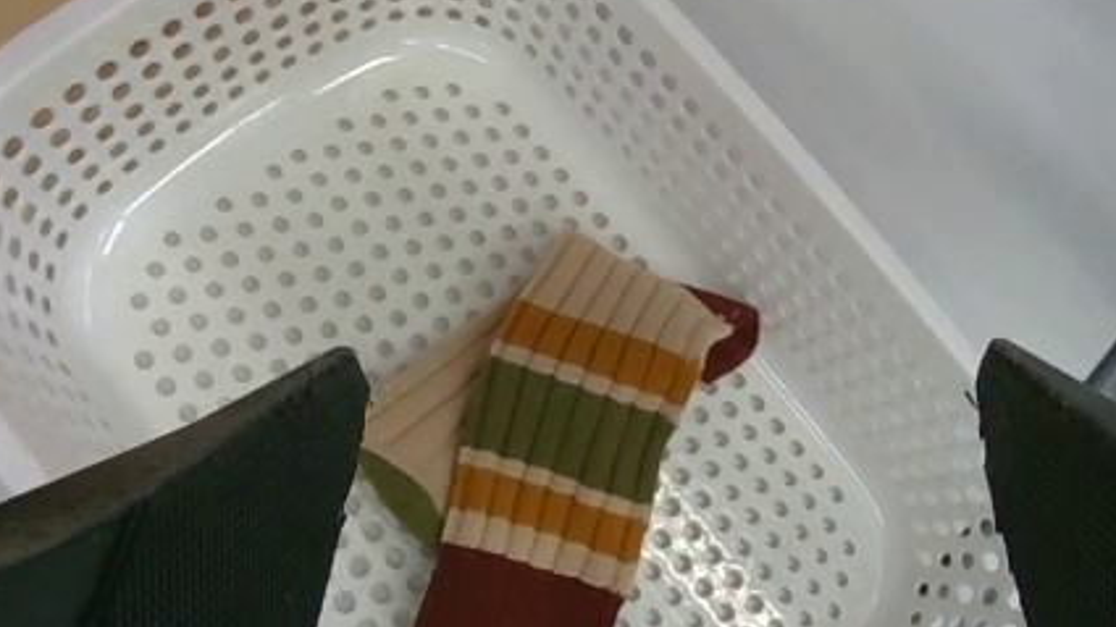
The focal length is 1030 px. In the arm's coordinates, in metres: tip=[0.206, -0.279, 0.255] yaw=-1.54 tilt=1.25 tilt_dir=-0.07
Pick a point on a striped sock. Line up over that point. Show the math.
Striped sock: pixel (568, 497)
Spot straight below the gripper: (488, 510)
Error right in the picture ≈ 0.027 m
Error up in the picture ≈ 0.006 m
Picture right, in the arm's axes = (cos(yaw), sin(yaw)) = (cos(-1.54), sin(-1.54)) = (0.031, -1.000)
Picture up, in the arm's axes = (-sin(yaw), cos(yaw)) = (1.000, 0.031)
Move = error right × picture right + error up × picture up = 0.027 × (0.031, -1.000) + 0.006 × (1.000, 0.031) = (0.007, -0.027) m
New position = tip + move = (0.206, -0.279) + (0.007, -0.027) = (0.213, -0.306) m
Distance to move = √(0.007² + (-0.027)²) = 0.028 m
Lined up to begin with (within 0.02 m)? 0.028 ≥ 0.02, so no
